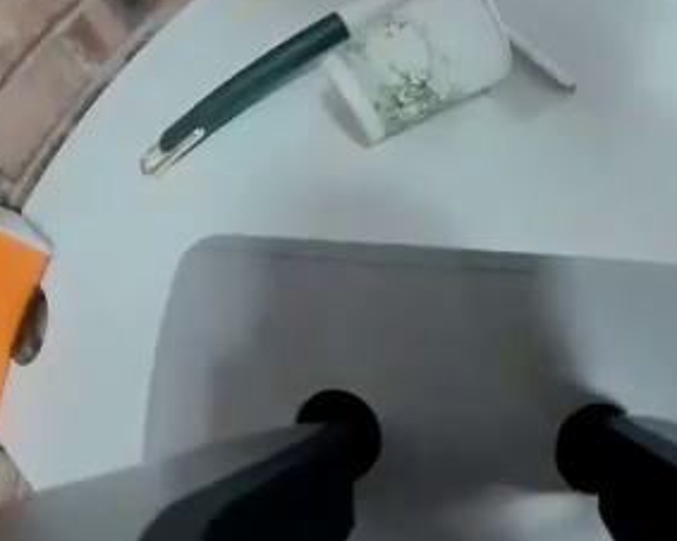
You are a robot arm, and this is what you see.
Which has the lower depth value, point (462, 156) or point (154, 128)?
Point (462, 156).
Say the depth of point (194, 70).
About 28.4 cm.
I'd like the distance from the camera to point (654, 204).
About 15.0 cm.
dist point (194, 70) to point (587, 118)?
About 30.4 cm.
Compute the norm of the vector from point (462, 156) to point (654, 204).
About 12.0 cm.
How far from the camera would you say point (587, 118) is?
About 17.7 cm.
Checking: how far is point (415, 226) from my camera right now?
About 18.9 cm.
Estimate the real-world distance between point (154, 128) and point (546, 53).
About 30.0 cm.
